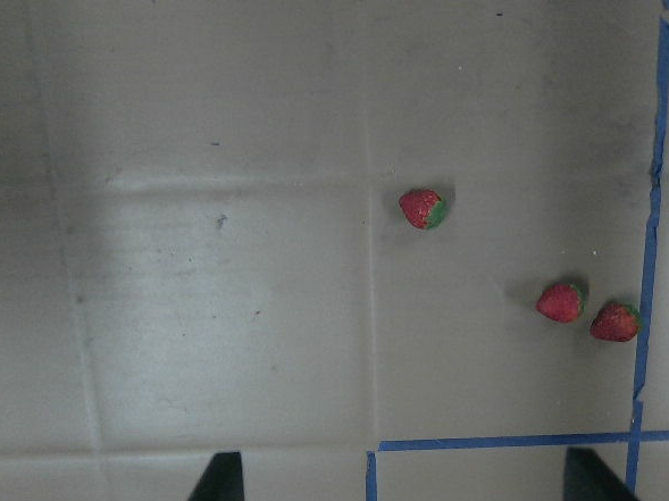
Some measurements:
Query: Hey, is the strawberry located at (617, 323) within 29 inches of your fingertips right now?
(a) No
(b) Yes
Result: b
